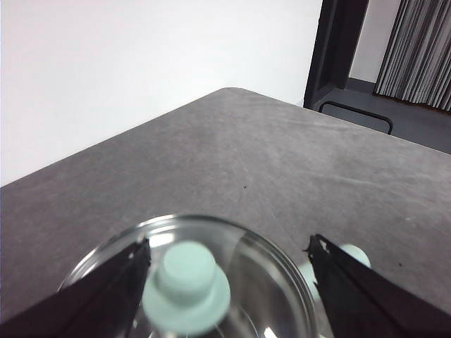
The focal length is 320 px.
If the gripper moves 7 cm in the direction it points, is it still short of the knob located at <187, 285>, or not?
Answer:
No.
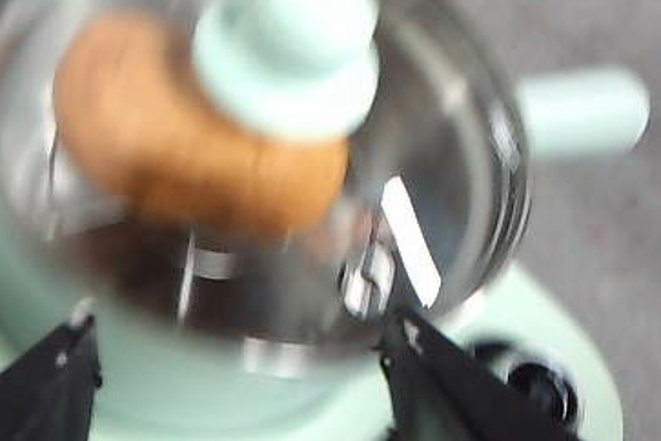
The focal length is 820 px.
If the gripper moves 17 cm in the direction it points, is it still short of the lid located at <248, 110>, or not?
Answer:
No.
